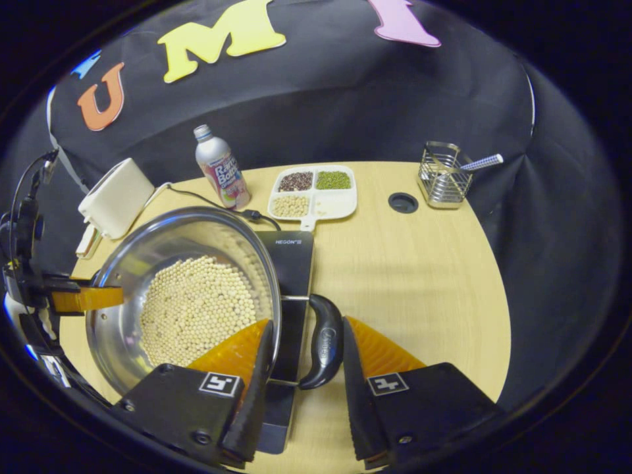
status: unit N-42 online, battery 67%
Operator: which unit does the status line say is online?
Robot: N-42
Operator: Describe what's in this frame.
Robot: A gripper works over a light wood table holding a metal pot of pale round beads or beans, a divided white dish, a bottle and a wire basket, with a dark backdrop behind.
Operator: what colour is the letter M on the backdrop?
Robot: Yellow
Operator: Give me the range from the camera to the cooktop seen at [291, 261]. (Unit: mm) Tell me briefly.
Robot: It's 243 mm away.
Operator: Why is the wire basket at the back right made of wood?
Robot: It isn't, it looks like metal wire.
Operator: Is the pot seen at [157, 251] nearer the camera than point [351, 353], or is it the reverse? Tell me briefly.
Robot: I'd say point [351, 353].
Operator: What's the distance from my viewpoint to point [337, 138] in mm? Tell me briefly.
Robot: Close to 491 mm.
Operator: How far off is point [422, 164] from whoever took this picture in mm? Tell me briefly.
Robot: I'd say 323 mm.
